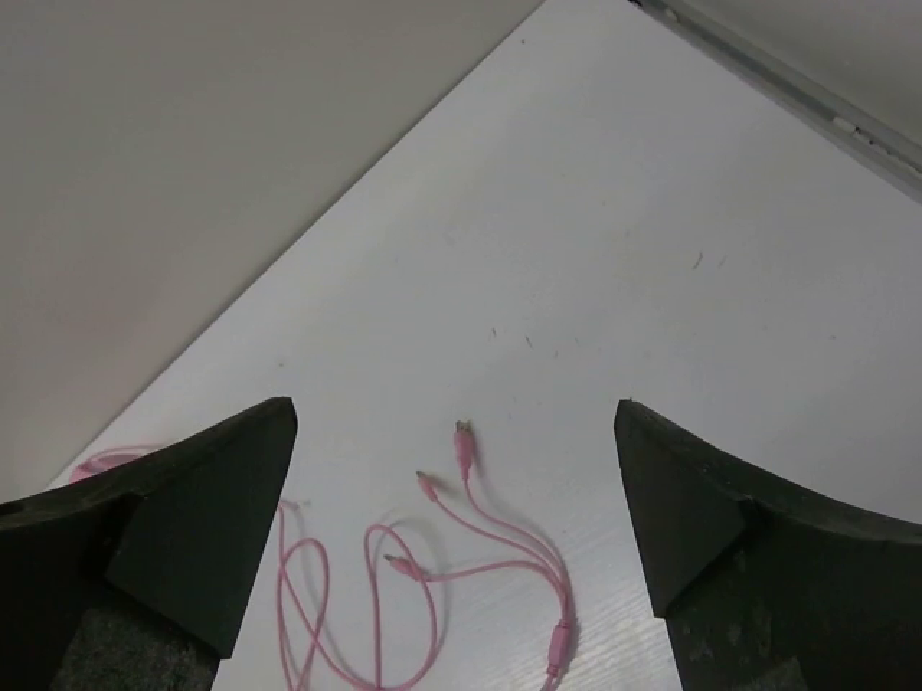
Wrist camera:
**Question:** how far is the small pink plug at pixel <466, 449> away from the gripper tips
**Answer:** 13.2 in

